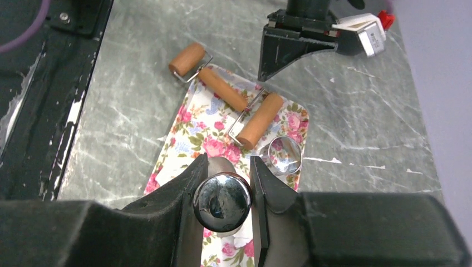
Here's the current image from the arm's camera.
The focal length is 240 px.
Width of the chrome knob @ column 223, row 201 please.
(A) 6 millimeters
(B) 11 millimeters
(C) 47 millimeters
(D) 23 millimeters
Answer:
D
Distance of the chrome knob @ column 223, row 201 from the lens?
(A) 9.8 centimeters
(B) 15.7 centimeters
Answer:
A
